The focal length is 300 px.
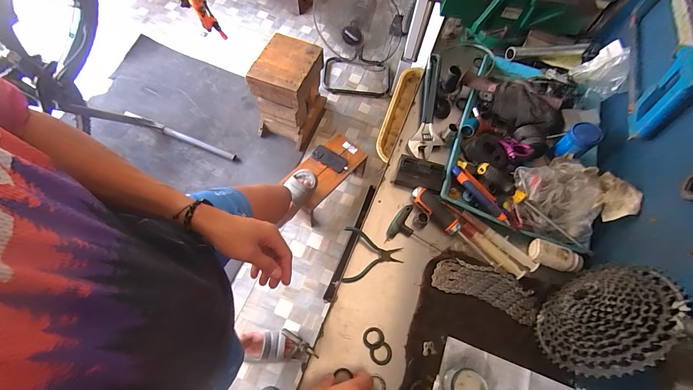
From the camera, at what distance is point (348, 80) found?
1932 mm

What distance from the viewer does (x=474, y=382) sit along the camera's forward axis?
48.4 cm

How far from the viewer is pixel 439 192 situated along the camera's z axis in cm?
62.9

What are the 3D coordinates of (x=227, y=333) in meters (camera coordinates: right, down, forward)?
(-0.225, 0.263, 0.570)

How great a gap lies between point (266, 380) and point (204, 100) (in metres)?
1.526

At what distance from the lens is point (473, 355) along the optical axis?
510 millimetres

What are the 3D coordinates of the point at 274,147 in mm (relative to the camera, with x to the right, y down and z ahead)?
(-404, -262, 1678)

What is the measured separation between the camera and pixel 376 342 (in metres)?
0.509

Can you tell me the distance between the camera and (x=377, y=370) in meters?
0.494

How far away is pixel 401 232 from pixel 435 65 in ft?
1.427

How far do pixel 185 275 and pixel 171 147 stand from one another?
4.721 ft

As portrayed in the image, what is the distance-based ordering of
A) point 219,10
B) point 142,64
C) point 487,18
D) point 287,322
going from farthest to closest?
point 219,10
point 142,64
point 287,322
point 487,18

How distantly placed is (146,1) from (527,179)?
2.631m

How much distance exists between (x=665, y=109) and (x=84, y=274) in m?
0.825

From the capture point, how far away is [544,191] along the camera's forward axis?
55.8cm

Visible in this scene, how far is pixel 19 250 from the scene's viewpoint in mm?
216

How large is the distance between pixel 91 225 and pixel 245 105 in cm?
165.4

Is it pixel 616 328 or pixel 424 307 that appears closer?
pixel 616 328

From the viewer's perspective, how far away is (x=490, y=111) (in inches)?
28.54

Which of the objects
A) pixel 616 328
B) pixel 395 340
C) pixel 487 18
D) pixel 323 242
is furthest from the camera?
pixel 323 242

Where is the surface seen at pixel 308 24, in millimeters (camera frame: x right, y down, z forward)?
(-256, -1145, 2021)

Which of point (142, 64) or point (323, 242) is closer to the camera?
point (323, 242)

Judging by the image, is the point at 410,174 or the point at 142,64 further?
the point at 142,64
